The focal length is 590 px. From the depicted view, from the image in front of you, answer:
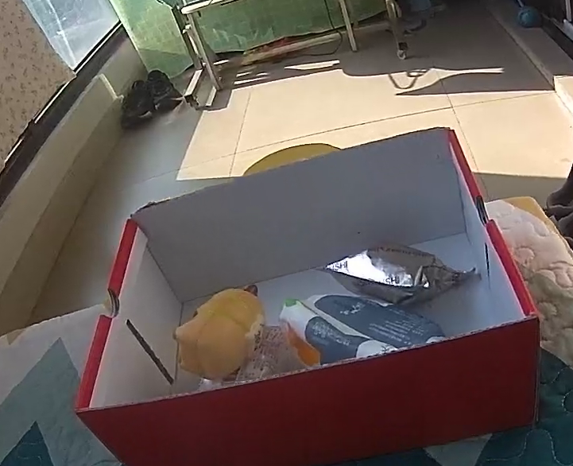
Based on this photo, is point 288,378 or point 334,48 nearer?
point 288,378

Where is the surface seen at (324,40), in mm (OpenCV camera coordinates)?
(126, -655, 1932)

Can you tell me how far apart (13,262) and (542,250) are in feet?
3.82

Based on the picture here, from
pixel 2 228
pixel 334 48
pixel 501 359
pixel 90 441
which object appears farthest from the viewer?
pixel 334 48

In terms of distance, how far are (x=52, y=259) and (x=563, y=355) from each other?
129.4cm

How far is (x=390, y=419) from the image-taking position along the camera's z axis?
319mm

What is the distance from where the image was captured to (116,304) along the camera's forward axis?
15.71 inches

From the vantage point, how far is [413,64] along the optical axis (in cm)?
167.0

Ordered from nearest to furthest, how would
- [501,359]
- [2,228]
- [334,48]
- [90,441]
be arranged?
[501,359] < [90,441] < [2,228] < [334,48]

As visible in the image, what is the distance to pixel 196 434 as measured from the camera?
32.5 cm

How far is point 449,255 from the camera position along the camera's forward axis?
46.1 centimetres

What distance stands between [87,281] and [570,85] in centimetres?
123.4

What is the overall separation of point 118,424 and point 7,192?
118.4 centimetres

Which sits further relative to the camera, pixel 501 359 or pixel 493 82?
pixel 493 82

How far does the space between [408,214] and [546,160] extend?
81.8 centimetres

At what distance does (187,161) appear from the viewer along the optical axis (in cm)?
161.9

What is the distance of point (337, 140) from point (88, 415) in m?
1.21

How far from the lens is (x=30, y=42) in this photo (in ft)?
4.20

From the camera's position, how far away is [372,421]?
318 mm

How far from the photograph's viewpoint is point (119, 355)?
0.38m

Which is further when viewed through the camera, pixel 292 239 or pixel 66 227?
pixel 66 227

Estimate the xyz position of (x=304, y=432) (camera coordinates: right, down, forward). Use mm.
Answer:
(11, 113, 325)

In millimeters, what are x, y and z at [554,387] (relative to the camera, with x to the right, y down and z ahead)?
(173, 92, 345)
